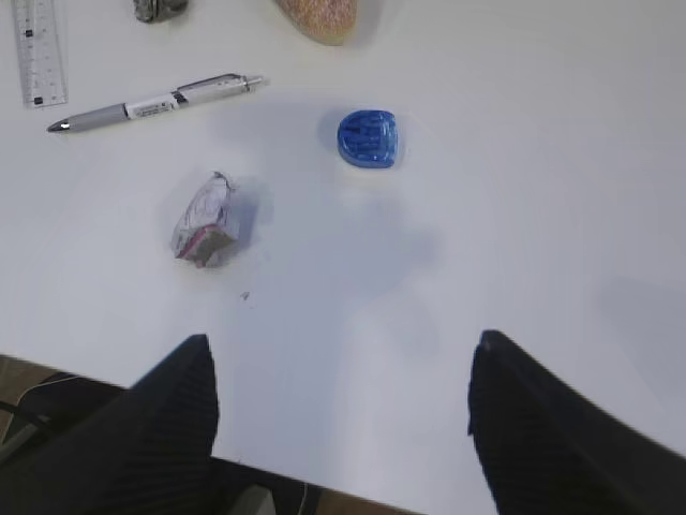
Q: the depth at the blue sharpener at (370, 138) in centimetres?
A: 34.4 cm
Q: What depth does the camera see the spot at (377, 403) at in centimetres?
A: 33.0 cm
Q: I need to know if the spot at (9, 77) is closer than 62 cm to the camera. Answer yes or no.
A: yes
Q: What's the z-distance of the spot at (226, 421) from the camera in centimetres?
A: 32.8 cm
